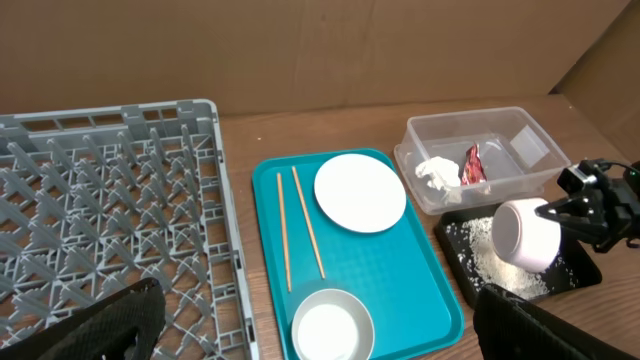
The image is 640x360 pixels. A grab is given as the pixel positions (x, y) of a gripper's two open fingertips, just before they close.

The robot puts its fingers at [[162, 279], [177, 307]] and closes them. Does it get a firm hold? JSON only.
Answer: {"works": false, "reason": "misses"}

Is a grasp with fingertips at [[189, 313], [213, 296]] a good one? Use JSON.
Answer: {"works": true}

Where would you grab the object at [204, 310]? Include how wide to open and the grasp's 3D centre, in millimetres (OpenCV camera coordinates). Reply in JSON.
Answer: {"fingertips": [[190, 318], [213, 292]], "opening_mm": 47, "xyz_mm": [-177, 186, 483]}

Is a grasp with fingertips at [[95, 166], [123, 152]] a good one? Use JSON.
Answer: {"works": false, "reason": "misses"}

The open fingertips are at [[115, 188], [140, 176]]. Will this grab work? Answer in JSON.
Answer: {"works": false, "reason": "misses"}

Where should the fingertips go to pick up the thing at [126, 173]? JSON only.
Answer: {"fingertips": [[107, 177], [132, 165]]}

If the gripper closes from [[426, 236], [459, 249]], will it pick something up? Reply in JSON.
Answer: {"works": true}

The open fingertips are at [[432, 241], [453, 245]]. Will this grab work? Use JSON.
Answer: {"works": true}

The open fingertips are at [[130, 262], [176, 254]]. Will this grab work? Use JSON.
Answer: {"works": false, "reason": "slips"}

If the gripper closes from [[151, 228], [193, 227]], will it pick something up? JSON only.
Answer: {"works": false, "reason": "misses"}

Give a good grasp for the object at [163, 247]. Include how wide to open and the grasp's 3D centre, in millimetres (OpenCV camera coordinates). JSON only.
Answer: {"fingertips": [[149, 253], [168, 236]], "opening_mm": 37, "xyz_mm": [-263, 104, 525]}

